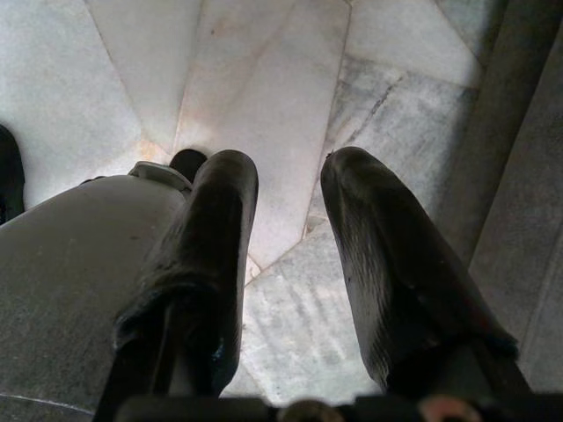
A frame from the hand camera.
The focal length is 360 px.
Input: Please tell me the depth of the floor at column 289, row 79 as seen from the camera.
Output: 59.4 cm.
Input: Please tell me the depth of the point at column 225, row 61 as seen from the camera.
Output: 57.8 cm.
Input: Please tell me the depth of the point at column 500, row 283 as seen from the camera.
Output: 45.0 cm.
Input: Please tell me the depth of the point at column 87, row 155 as seen from the camera.
Output: 57.0 cm.
